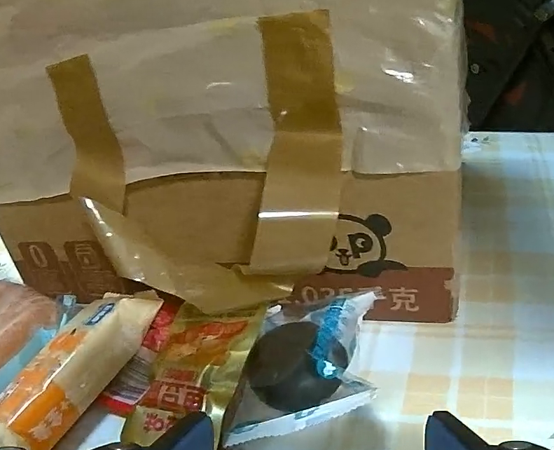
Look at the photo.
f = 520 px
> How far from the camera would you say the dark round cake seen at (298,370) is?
0.211 m.
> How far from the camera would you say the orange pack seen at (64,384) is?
0.228 m.
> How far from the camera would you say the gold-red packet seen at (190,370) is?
0.231 m.
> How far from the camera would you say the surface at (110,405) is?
0.245 m.
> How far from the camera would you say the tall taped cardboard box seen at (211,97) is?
0.219 m.
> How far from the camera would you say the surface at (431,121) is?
0.198 m.
